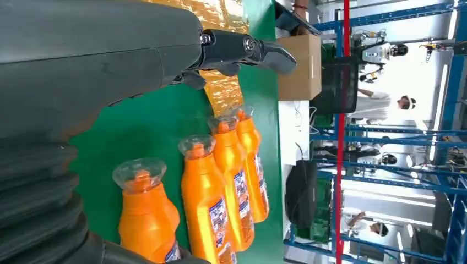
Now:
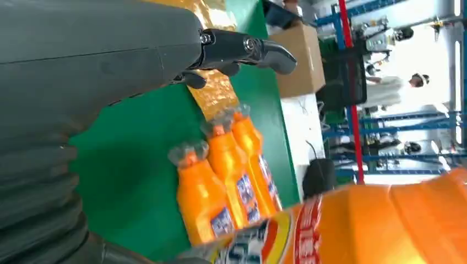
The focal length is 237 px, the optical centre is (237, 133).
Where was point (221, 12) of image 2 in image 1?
[238, 14]
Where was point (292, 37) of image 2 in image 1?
[298, 44]
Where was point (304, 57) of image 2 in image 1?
[306, 65]
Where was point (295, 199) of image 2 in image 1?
[278, 195]
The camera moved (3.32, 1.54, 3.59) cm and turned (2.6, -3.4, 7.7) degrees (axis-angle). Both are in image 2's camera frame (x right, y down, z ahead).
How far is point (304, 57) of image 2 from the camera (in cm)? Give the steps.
Match in image 1: (306, 65)
Lens distortion: small
Corrected for the turn = (306, 65) rotated by (-2.6, 3.4, -7.7) degrees = (311, 66)
Disparity in y = 66 − 57 = 9 px, too small to triangulate
Depth by eye ≈ 72.2 cm
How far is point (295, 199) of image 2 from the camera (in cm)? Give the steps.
Match in image 1: (278, 195)
Lens distortion: small
Corrected for the turn = (278, 195) rotated by (-2.6, 3.4, -7.7) degrees = (302, 200)
Disparity in x = 302 − 295 = 7 px, too small to triangulate
Depth by eye ≈ 80.8 cm
